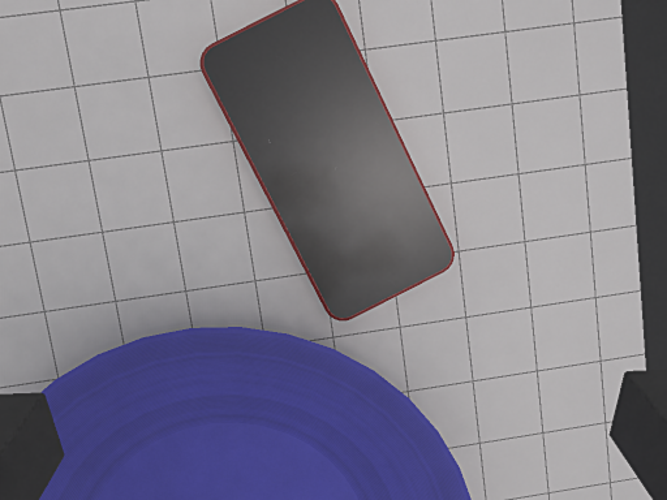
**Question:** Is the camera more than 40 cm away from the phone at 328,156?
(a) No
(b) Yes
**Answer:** (a)

